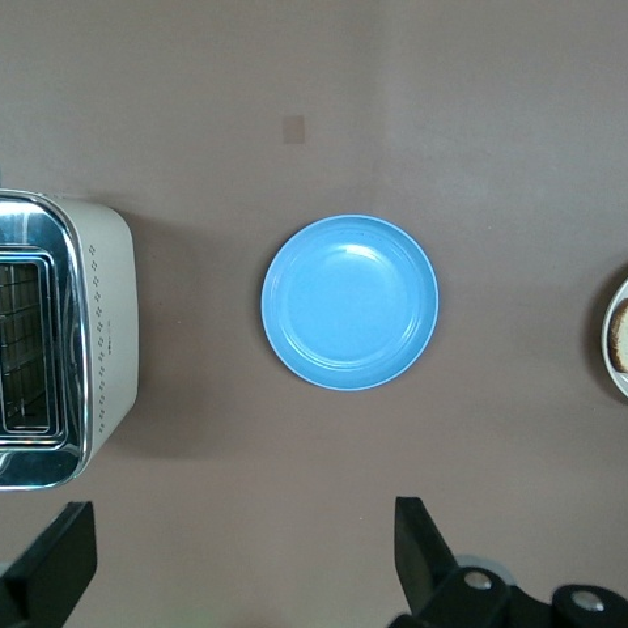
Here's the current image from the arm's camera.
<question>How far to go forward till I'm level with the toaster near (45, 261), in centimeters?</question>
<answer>23.7</answer>
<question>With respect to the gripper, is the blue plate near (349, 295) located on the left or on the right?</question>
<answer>right</answer>
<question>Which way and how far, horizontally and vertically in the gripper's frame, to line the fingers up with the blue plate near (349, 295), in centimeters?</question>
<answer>right by 8.9 and up by 5.3</answer>
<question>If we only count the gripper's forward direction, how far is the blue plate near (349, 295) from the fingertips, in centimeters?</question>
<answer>42.3</answer>
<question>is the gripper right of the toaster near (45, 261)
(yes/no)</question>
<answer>yes</answer>
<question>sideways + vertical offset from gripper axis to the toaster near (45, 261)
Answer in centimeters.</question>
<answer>left by 17.3 and up by 8.7</answer>
